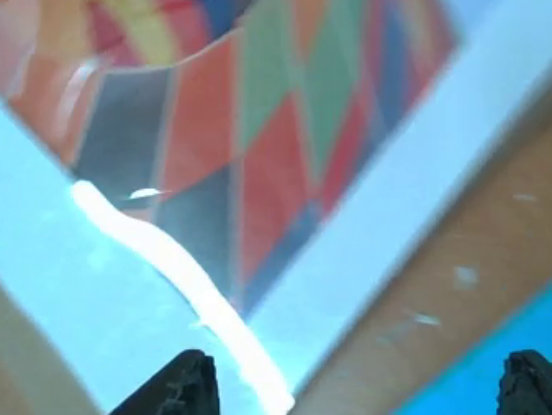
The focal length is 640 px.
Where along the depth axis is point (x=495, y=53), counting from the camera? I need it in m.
0.178 m.
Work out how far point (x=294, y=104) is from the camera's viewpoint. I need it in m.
I'd say 0.206 m.
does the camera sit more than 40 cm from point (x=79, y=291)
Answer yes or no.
No.
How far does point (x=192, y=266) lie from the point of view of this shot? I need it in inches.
Somewhere near 8.8 in.
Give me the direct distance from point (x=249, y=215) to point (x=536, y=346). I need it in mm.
roughly 98 mm
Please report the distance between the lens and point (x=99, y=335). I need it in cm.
The camera is 23.9 cm from point (x=99, y=335).
